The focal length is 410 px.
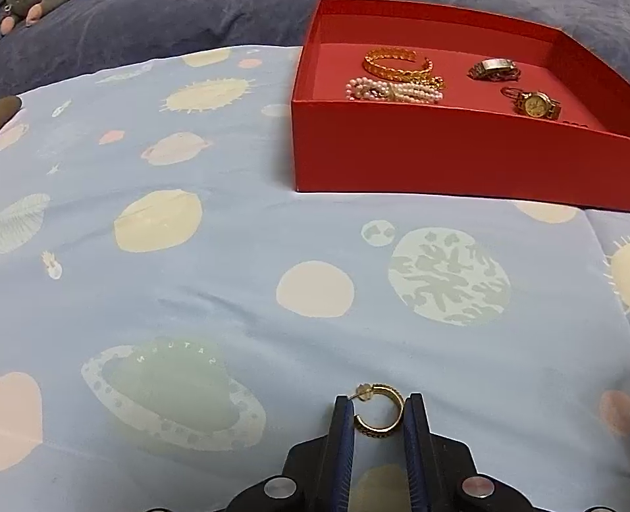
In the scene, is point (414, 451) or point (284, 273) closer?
point (414, 451)

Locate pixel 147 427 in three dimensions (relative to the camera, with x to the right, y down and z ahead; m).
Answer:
(-0.058, 0.054, 0.119)

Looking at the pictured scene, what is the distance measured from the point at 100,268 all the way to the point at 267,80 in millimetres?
195

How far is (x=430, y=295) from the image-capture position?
153 mm

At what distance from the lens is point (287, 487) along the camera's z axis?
0.075m

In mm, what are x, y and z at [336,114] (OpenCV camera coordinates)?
(7, -60, 164)

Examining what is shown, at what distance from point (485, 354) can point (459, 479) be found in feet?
0.229

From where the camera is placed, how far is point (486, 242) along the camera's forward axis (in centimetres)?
17.2

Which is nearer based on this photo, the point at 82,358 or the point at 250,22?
the point at 82,358

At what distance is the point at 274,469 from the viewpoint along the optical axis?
0.361 ft

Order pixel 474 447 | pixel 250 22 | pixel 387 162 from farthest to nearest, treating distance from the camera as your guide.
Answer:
1. pixel 250 22
2. pixel 387 162
3. pixel 474 447

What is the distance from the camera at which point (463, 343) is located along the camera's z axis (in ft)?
0.452

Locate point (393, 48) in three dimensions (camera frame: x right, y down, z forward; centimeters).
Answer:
(6.6, -19.8, 34.6)

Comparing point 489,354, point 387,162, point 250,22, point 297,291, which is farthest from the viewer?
point 250,22

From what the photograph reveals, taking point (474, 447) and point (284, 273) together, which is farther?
point (284, 273)

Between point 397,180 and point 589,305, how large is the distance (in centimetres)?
10.6

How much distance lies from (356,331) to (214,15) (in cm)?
76.1

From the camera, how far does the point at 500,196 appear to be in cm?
19.2

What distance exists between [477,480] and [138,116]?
11.57 inches

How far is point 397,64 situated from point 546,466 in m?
0.314

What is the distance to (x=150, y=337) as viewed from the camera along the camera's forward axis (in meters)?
0.142

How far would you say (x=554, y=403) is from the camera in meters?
0.119

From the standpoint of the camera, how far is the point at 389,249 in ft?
0.555
